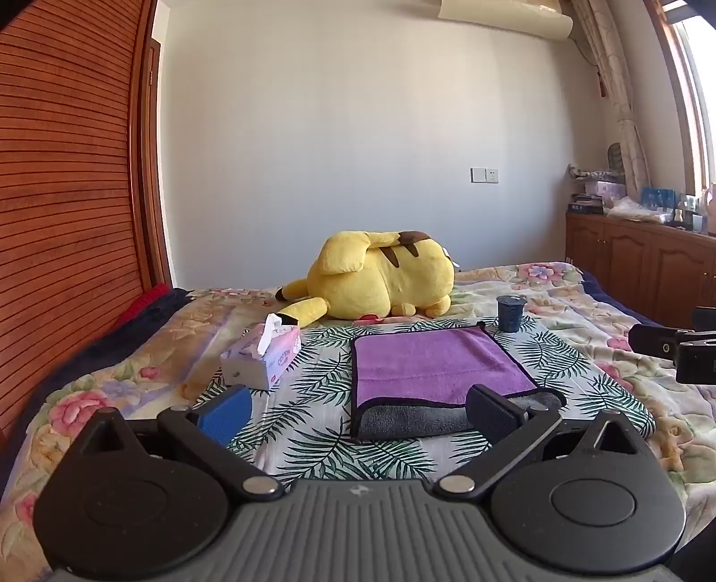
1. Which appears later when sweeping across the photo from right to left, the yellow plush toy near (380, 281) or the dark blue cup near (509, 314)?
The yellow plush toy
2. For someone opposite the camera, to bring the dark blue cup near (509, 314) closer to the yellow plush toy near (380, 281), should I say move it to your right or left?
Right
